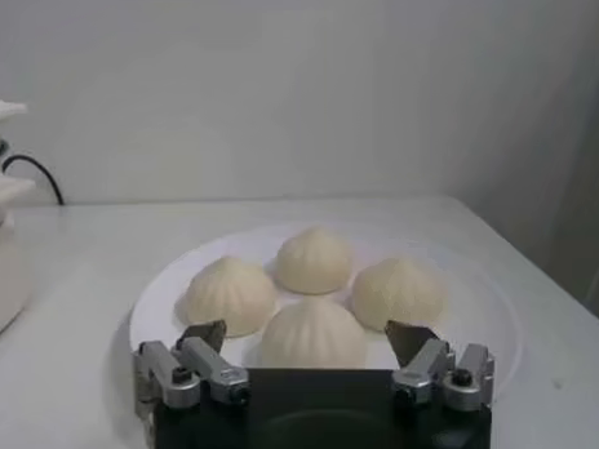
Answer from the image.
Between point 236,43 and point 63,435, which is nearer the lens?
=> point 63,435
Which is further off, point 549,182 or point 20,262?
=> point 549,182
Estimate how far from the lens point 213,105 is.
=> around 24.6 inches
Could you work out the distance between point 213,105 and point 253,169?
=> around 4.5 inches
quick check: point 253,169 or point 165,236 closer to cam?
=> point 165,236
Any idea how far point 549,182 is from point 236,43?
=> around 21.7 inches
